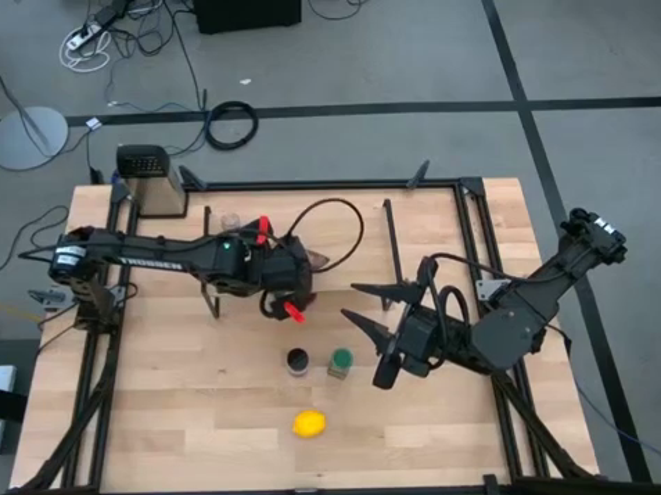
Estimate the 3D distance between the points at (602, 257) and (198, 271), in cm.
56.7
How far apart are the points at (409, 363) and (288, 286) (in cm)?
22.9
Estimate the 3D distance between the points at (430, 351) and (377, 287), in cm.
10.6
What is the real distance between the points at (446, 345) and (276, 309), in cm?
34.1
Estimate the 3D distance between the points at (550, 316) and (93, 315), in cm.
80.7
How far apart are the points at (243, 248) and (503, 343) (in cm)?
37.7
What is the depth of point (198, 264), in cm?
64.5
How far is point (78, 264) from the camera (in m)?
0.650
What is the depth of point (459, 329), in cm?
56.2
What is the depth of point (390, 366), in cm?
57.7
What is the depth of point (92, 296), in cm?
81.3
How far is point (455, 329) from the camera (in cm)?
55.5
